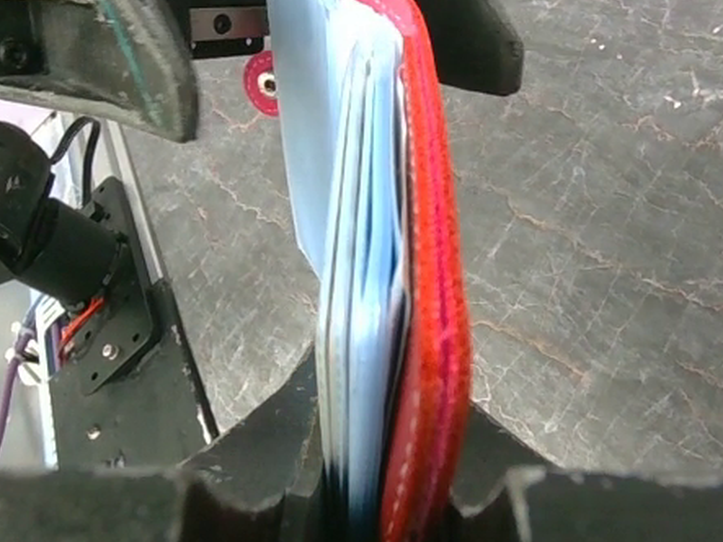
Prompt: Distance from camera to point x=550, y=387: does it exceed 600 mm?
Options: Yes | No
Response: No

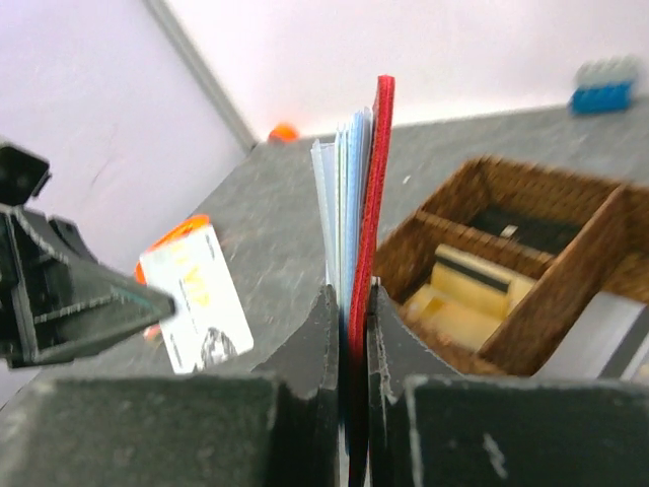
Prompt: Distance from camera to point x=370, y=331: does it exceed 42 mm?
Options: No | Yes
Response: Yes

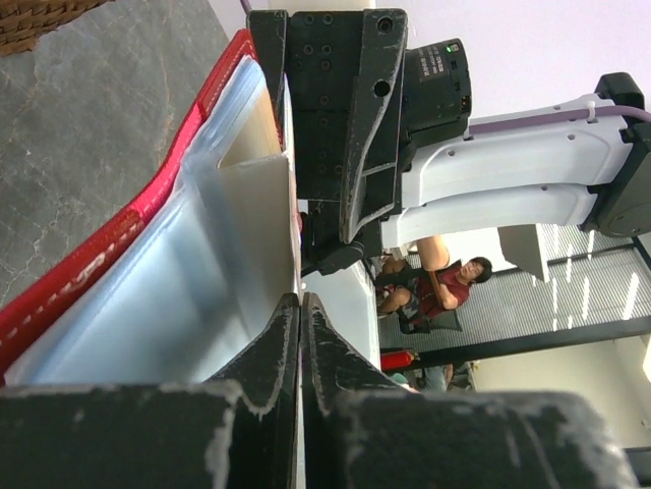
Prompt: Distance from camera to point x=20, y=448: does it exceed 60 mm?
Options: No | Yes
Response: No

